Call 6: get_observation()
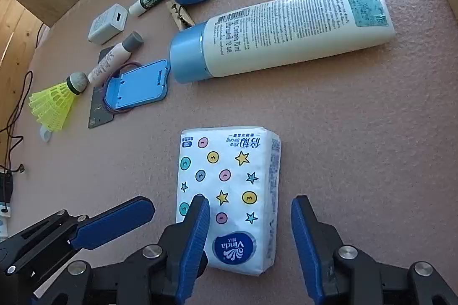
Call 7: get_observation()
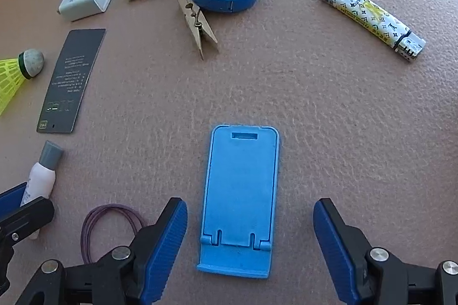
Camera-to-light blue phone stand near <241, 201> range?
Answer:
12.7cm.
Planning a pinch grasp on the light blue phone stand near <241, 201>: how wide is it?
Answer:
3.7cm.
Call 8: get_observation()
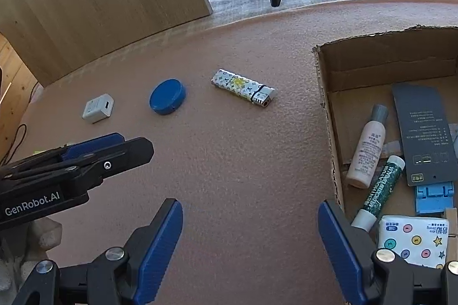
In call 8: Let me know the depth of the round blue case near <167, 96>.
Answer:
31.5cm.
